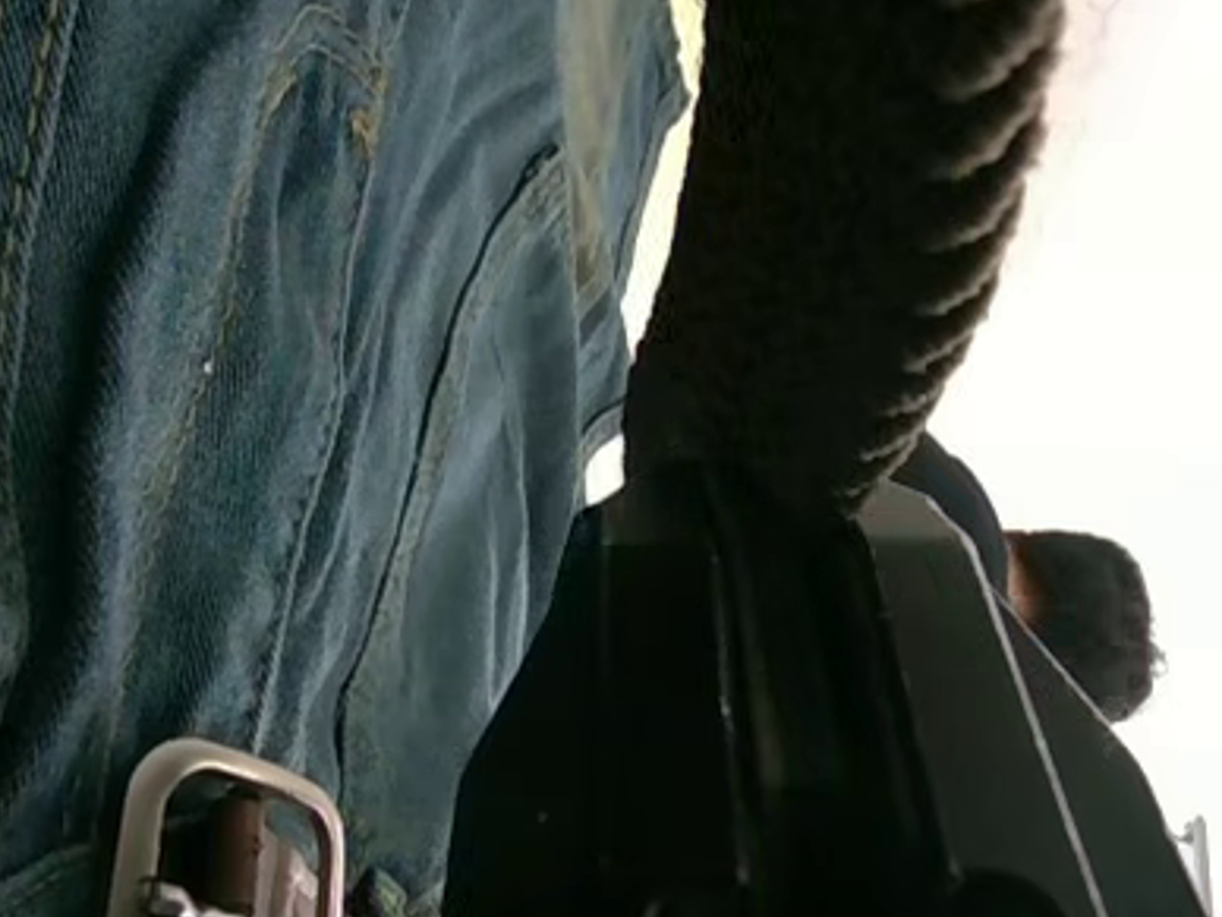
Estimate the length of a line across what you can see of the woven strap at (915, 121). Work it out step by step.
Real size: about 1.8 cm
Opposite edges: (702, 110), (1044, 129)
Size in the image = sqrt((1044 - 702)^2 + (129 - 110)^2) = 343 px
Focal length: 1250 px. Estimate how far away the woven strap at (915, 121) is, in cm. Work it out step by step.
Distance from the camera = focal length * real size / size in the image = 1250 * 1.8 / 343 = 6.6 cm
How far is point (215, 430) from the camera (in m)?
0.155
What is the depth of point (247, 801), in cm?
15.8
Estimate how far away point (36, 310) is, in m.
0.125
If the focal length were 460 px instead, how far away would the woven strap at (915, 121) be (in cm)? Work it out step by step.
Distance from the camera = focal length * real size / size in the image = 460 * 1.8 / 343 = 2.4 cm
